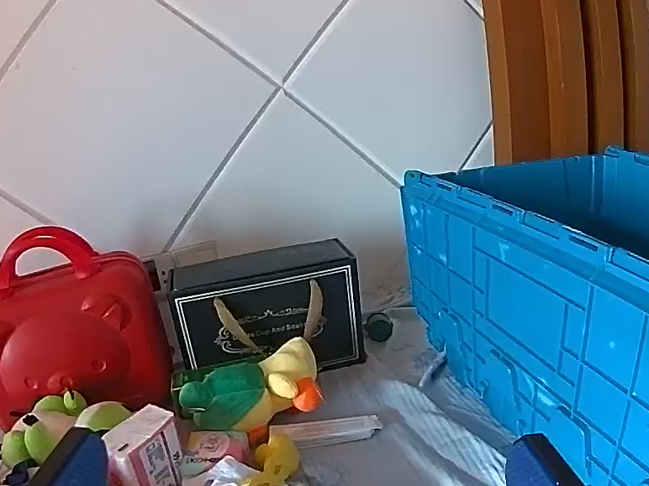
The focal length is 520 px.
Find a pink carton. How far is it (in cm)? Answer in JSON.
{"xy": [145, 461], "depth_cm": 51.4}
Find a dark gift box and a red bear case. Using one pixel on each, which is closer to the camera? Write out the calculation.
Dark gift box: pixel (266, 305), depth ~ 74.9 cm
Red bear case: pixel (65, 331), depth ~ 64.4 cm
Depths: 64.4 < 74.9
Closer to the camera: red bear case
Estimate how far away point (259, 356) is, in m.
0.77
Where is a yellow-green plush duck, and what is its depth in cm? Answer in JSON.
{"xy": [258, 385], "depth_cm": 63.4}
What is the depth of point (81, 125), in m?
0.78
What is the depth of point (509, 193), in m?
0.71
